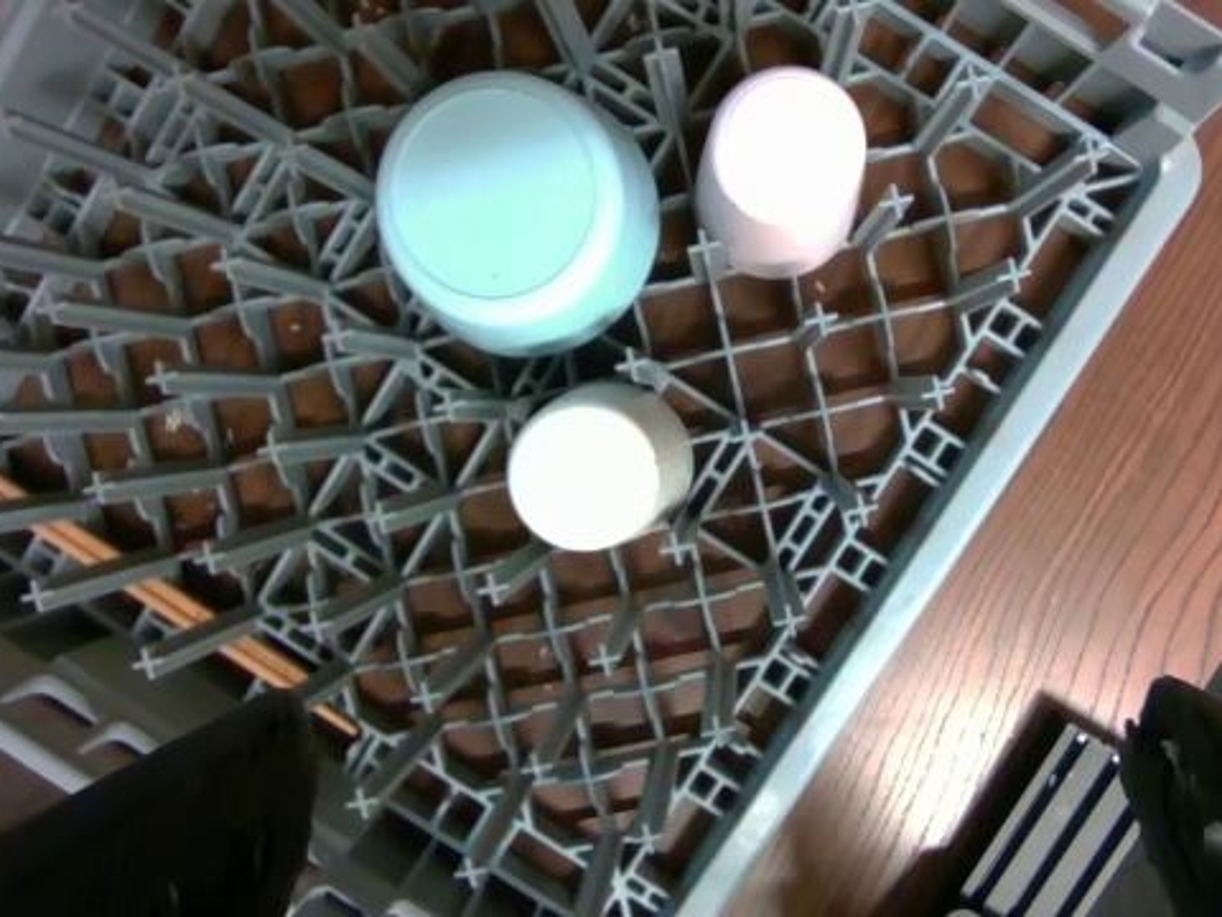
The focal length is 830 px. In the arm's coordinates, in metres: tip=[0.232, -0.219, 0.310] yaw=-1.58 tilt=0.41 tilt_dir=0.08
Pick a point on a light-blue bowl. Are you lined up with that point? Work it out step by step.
Light-blue bowl: at (515, 179)
Going straight down, the gripper lands at: (733, 510)
Gap right in the image ≈ -0.084 m
Gap up in the image ≈ 0.134 m
Image right, in the arm's axes = (cos(yaw), sin(yaw)) = (cos(-1.58), sin(-1.58)) = (-0.009, -1.000)
Image up, in the arm's axes = (-sin(yaw), cos(yaw)) = (1.000, -0.009)
Move = gap right × image right + gap up × image up = -0.084 × (-0.009, -1.000) + 0.134 × (1.000, -0.009) = (0.135, 0.083) m
New position = tip + move = (0.232, -0.219) + (0.135, 0.083) = (0.367, -0.136) m
Distance to move = √(0.135² + 0.083²) = 0.158 m
Lined up (within 0.02 m)? 0.158 ≥ 0.02, so no
